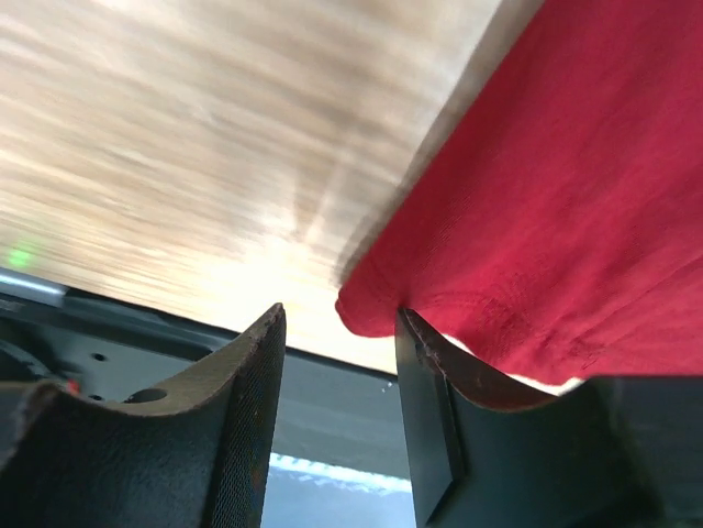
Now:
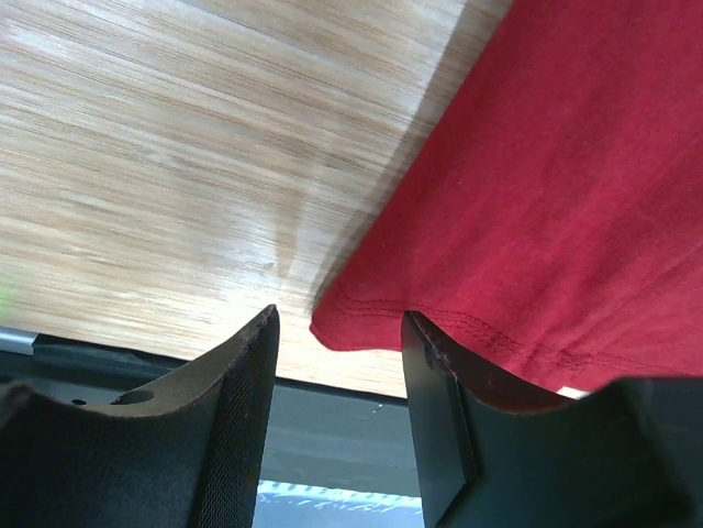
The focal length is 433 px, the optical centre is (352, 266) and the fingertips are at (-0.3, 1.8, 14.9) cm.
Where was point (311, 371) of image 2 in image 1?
[325, 344]
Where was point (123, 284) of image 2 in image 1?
[151, 241]
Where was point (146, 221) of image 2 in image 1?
[179, 178]
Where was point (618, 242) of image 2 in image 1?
[642, 231]
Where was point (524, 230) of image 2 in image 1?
[551, 213]
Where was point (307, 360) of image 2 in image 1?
[322, 332]
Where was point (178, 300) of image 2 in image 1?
[202, 261]
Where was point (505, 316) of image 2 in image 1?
[523, 298]
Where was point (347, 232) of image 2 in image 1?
[379, 205]
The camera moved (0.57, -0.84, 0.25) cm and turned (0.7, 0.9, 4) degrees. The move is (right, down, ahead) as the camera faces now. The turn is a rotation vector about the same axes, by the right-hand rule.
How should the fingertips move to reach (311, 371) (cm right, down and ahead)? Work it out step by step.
Same point in image 1: (325, 344)
Lens distortion: small
Corrected for the turn = (325, 344) rotated by (-0.7, -0.9, -4) degrees = (324, 351)
Parallax in y = 351 - 371 = -20 px
Pixels from centre = 351 - 266 = 85 px
Depth = (focal length * move down - pixels from centre * move ahead) / parallax = (433 * (-0.84) - 85 * 0.25) / (-20) = (-363.72 - 21.25) / (-20) = -384.97 / (-20) = 19.2 cm
Right of the camera = (x - centre x) * depth / focal length = (311 - 352) * 19.2 / 433 = -1.8 cm
Down from the camera = (y - centre y) * depth / focal length = (371 - 266) * 19.2 / 433 = 4.7 cm
From the fingertips = (right, down, depth) - fingertips = (-1.8, 4.7, 19.2) - (-0.3, 1.8, 14.9) = (-1.5, 2.9, 4.3) cm
Would closing now pinch that exact spot? no
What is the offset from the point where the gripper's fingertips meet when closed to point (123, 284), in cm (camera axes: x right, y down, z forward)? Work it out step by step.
Same point in image 1: (151, 241)
Lens distortion: small
Corrected for the turn = (151, 241) rotated by (-0.7, -0.9, -4) degrees = (142, 261)
Parallax in y = 261 - 284 = -23 px
Pixels from centre = 261 - 266 = -5 px
Depth = (focal length * move down - pixels from centre * move ahead) / parallax = (433 * (-0.84) - (-5) * 0.25) / (-23) = (-363.72 - (-1.25)) / (-23) = -362.47 / (-23) = 15.8 cm
Right of the camera = (x - centre x) * depth / focal length = (123 - 352) * 15.8 / 433 = -8.4 cm
Down from the camera = (y - centre y) * depth / focal length = (284 - 266) * 15.8 / 433 = 0.7 cm
From the fingertips = (right, down, depth) - fingertips = (-8.4, 0.7, 15.8) - (-0.3, 1.8, 14.9) = (-8.1, -1.1, 0.9) cm
Would closing now pinch that exact spot? no
